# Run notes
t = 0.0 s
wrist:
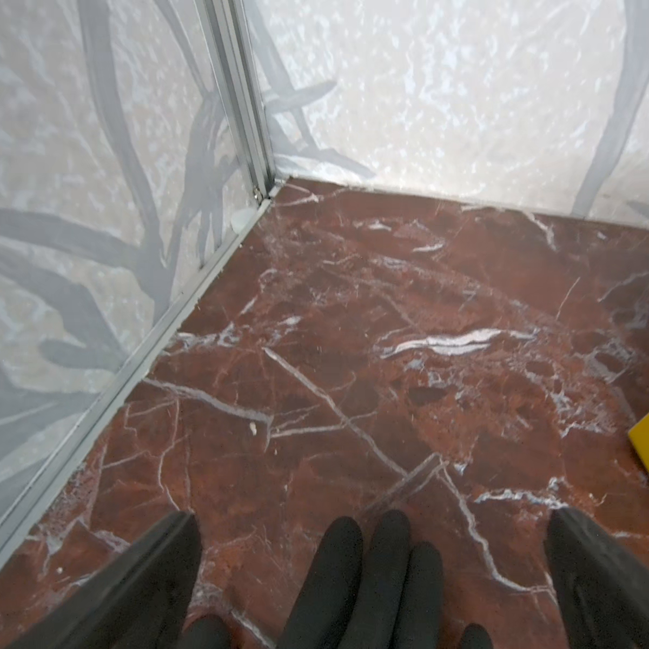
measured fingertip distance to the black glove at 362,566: 0.114 m
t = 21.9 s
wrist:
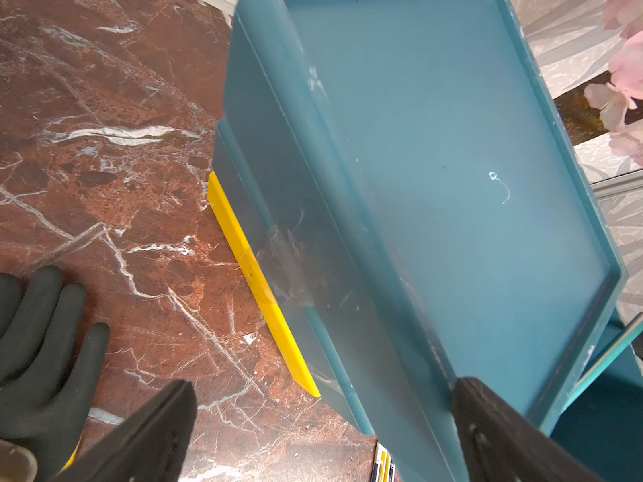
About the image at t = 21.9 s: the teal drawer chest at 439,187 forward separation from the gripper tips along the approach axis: 0.057 m
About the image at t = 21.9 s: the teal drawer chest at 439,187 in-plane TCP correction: Right: 0.053 m, then up: 0.052 m
